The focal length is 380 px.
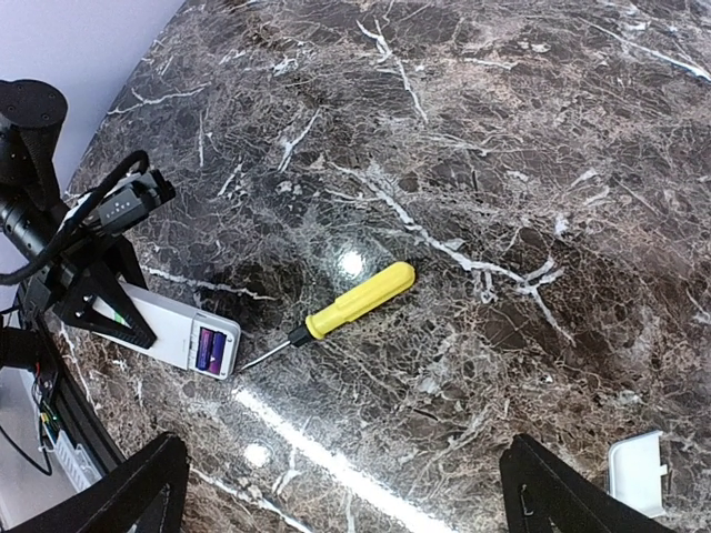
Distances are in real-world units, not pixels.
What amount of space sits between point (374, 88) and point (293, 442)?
302mm

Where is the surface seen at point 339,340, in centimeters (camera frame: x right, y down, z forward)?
(-0.4, 5.2, 26.8)

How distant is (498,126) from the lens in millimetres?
259

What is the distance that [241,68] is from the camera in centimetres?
40.7

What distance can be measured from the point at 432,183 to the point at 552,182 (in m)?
0.088

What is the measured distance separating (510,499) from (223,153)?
38.1 cm

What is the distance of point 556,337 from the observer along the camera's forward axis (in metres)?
0.210

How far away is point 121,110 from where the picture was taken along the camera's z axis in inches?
20.80

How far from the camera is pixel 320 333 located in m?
0.261

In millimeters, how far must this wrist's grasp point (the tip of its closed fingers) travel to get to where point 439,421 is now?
152

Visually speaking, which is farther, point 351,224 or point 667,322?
point 351,224

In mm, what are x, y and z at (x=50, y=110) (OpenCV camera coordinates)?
(-207, -110, 196)

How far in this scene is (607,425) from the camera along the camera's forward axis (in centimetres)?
18.1

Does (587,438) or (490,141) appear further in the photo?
(490,141)

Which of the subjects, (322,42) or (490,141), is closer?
(490,141)

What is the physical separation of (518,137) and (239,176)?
252 millimetres

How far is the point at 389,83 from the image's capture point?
310 mm

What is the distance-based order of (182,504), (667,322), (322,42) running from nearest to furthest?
(182,504) < (667,322) < (322,42)

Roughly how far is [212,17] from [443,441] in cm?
63.6

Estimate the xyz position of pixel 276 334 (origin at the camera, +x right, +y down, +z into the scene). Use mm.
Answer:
(-54, 52, 290)

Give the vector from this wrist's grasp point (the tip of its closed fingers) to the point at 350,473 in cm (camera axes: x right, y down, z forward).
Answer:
(0.3, 9.1, 14.5)

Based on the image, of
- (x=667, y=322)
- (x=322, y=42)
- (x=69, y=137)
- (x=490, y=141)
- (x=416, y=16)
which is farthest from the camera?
(x=69, y=137)

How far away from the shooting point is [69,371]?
410 mm

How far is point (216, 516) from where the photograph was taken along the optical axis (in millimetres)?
270

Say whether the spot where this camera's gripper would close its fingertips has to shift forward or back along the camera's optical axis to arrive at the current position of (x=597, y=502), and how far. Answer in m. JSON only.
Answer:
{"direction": "back", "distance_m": 0.038}

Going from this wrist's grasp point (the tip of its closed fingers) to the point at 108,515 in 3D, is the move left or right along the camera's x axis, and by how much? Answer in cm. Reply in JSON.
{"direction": "left", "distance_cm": 4.7}

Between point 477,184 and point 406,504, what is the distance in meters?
0.226
